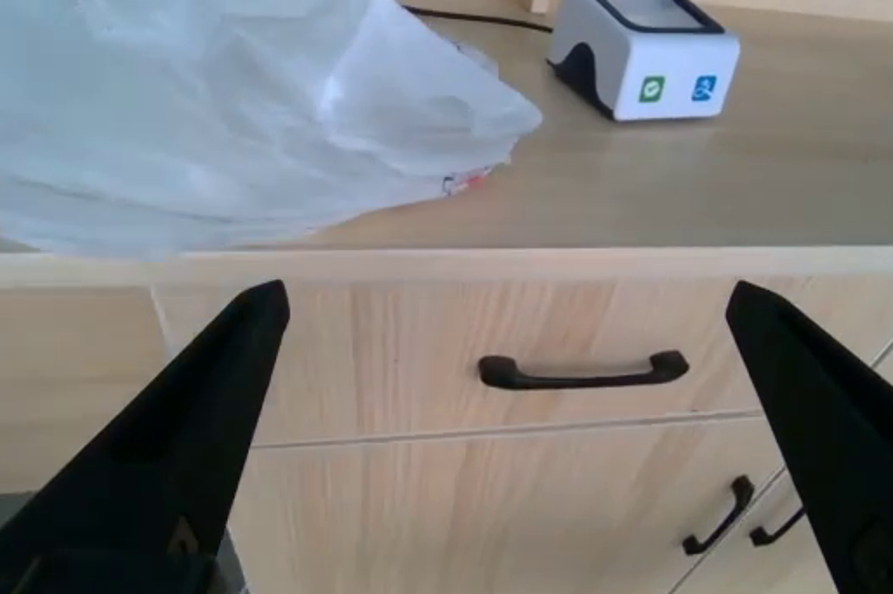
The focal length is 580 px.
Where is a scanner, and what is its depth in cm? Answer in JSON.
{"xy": [640, 63], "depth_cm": 34.8}
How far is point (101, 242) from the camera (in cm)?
21.4
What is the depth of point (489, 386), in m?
0.323
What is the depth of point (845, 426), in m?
0.093
